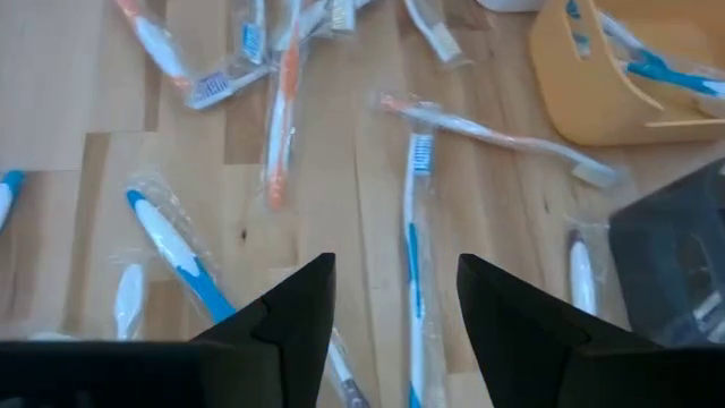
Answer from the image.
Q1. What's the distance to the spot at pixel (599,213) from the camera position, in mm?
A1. It's about 273 millimeters away.

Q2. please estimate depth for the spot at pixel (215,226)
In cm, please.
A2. Close to 23.3 centimeters.

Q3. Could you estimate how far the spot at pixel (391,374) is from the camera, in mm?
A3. It's about 221 millimeters away.

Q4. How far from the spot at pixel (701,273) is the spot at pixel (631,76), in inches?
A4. Around 7.3 inches, point to point.

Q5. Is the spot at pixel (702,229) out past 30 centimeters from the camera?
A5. no

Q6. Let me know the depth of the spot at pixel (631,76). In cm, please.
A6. 30.8 centimeters from the camera.

